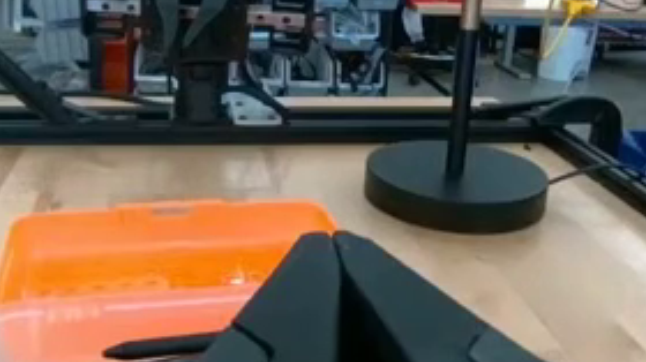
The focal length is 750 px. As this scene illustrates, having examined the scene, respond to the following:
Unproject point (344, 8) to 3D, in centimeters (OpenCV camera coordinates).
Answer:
(6.2, -53.0, 226.0)

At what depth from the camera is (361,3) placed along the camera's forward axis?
7.353ft

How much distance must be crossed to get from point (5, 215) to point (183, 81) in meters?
0.239

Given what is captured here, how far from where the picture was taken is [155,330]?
40.3cm

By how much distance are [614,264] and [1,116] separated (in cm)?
58.1

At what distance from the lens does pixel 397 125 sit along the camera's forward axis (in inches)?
31.26

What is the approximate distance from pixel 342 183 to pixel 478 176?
11.7cm

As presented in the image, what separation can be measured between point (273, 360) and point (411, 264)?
0.479 m

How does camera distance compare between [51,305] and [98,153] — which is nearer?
[51,305]

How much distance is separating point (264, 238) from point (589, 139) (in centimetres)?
45.5

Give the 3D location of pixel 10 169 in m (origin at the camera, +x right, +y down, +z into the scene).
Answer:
(-0.284, -0.010, 0.653)

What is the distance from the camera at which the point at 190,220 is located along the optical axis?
501mm

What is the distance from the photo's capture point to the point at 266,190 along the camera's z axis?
64.9cm

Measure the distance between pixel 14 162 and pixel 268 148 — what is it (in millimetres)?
243

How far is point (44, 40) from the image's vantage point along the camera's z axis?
259.2 cm

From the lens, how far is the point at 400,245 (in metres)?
0.566

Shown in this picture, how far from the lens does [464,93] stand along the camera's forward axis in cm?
61.8

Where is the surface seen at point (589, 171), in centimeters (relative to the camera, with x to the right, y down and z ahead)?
(24.7, -1.0, 72.2)

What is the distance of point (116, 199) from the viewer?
60.6cm
